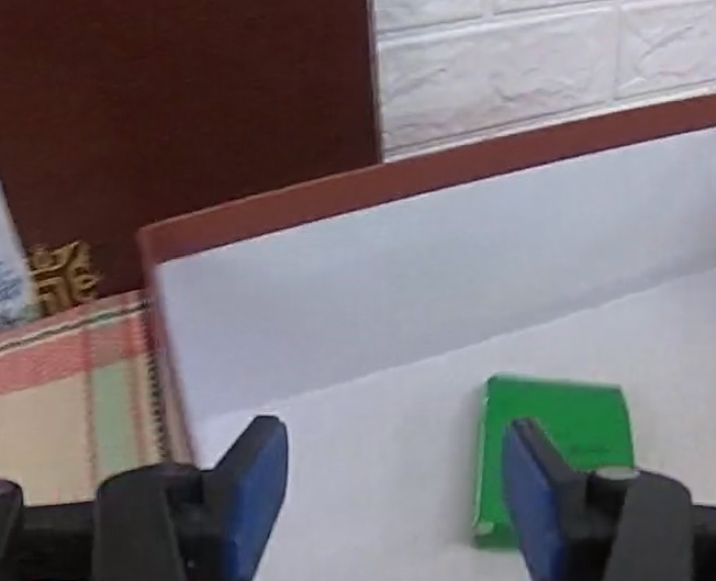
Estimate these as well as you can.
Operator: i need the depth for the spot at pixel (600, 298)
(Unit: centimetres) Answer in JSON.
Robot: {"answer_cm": 35.9}
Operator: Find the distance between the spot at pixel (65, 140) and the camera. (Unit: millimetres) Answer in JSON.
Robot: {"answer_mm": 363}
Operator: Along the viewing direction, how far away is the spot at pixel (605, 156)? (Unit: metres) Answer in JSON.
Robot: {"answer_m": 0.311}
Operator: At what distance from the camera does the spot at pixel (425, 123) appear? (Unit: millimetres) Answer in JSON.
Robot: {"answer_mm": 457}
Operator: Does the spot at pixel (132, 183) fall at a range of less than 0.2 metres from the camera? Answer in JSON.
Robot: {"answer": false}
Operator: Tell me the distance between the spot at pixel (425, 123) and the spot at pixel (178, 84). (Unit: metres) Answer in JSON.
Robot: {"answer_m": 0.151}
